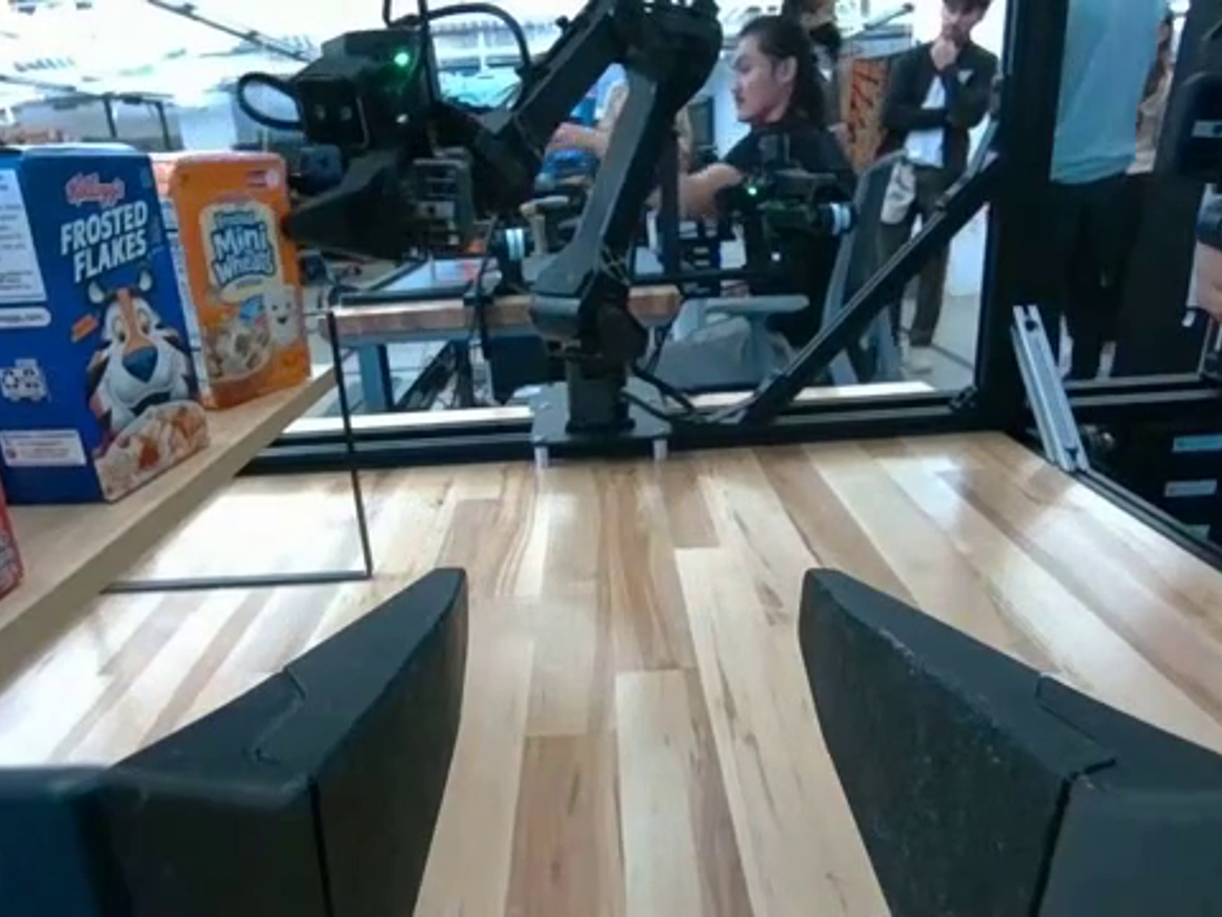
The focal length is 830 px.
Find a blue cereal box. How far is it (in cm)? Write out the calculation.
Pixel: (42, 217)
Edge pixels: (24, 148), (104, 498)
Apparent size = sqrt((104 - 24)^2 + (498 - 148)^2) = 359 px
Physical size ≈ 11.8 cm
Distance from the camera = focal length * physical size / apparent size = 830 * 11.8 / 359 = 27.3 cm
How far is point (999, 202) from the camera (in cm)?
68.4
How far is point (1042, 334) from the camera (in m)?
0.699
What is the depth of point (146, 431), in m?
0.318
